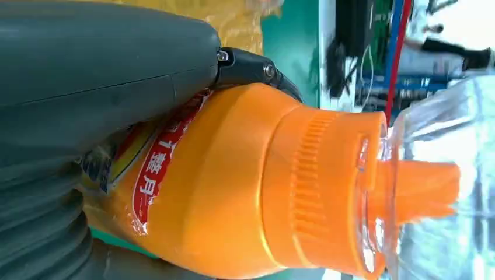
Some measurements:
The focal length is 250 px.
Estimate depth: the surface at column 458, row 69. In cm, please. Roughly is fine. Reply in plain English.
The surface at column 458, row 69 has a depth from the camera of 191 cm.
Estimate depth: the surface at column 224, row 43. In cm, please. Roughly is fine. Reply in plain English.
The surface at column 224, row 43 has a depth from the camera of 40 cm.
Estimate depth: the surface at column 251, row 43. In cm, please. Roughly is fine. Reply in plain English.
The surface at column 251, row 43 has a depth from the camera of 45 cm.
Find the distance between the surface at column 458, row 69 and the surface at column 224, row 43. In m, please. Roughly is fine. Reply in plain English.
A straight line from the surface at column 458, row 69 to the surface at column 224, row 43 would be 2.26 m long.
